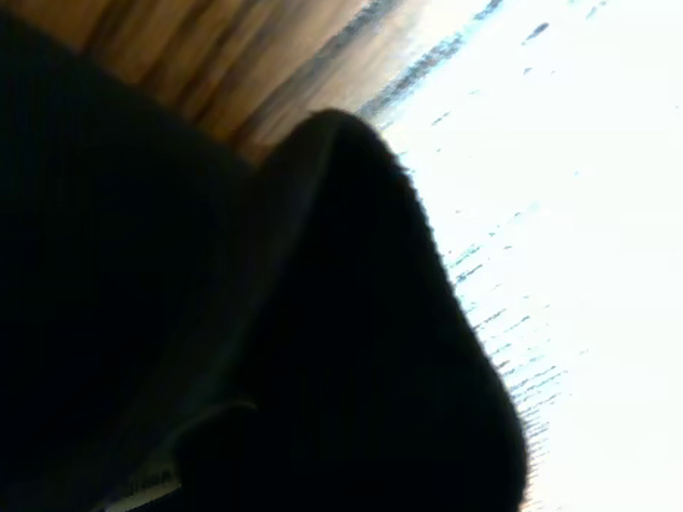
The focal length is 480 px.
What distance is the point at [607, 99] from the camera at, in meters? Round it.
0.07
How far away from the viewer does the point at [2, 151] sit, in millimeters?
62
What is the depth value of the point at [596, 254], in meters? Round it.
0.08
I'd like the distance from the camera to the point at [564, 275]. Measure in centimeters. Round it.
9
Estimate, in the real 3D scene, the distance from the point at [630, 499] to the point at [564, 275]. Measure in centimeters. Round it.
9
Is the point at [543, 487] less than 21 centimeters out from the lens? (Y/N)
Y
